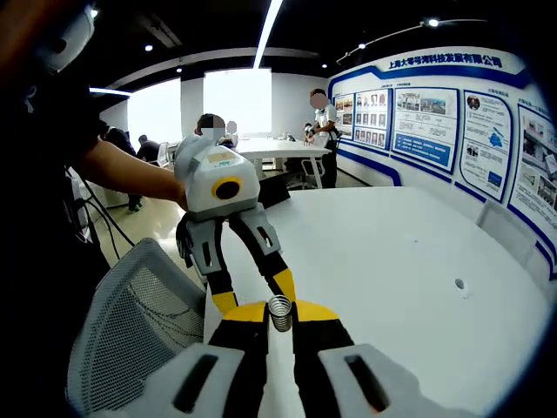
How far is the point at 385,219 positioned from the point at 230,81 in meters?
4.569

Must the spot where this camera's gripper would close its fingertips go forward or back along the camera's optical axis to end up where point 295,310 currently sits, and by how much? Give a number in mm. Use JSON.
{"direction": "back", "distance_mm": 23}

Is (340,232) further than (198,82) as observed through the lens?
No

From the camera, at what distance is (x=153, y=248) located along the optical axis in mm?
249

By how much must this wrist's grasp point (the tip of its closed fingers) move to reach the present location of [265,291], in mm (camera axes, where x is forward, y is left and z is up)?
(214, 36, -89)

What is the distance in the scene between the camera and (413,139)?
189.7cm

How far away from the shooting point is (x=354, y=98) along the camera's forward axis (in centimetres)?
299.4

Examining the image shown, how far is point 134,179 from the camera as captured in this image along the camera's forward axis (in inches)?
8.48

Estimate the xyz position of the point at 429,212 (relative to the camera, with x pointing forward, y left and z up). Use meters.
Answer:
(0.644, -0.678, 0.010)

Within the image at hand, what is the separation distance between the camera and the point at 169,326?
218mm

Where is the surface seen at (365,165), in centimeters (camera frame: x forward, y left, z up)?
(318.8, -159.8, 96.1)

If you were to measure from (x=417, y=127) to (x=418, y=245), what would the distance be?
2312 millimetres

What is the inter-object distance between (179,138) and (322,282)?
4737 mm

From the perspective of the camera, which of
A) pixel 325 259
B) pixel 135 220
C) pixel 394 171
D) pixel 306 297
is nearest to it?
pixel 306 297

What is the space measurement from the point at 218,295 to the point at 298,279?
0.778 ft

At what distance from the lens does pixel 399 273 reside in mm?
358

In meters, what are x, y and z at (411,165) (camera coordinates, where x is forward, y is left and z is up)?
(2.063, -1.827, 0.694)

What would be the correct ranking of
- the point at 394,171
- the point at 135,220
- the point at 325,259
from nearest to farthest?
the point at 325,259, the point at 135,220, the point at 394,171

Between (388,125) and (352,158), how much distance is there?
4.119 feet

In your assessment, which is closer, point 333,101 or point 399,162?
point 399,162

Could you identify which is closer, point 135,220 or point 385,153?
point 135,220

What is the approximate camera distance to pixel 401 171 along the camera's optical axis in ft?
7.471

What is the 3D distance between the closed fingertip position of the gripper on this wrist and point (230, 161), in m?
0.125

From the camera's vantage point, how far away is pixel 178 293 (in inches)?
10.90

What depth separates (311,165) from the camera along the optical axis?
7.844ft

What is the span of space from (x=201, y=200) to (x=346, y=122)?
4.182 m

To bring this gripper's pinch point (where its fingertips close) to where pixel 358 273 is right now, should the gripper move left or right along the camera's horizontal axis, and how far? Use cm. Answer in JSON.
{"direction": "right", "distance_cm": 16.7}
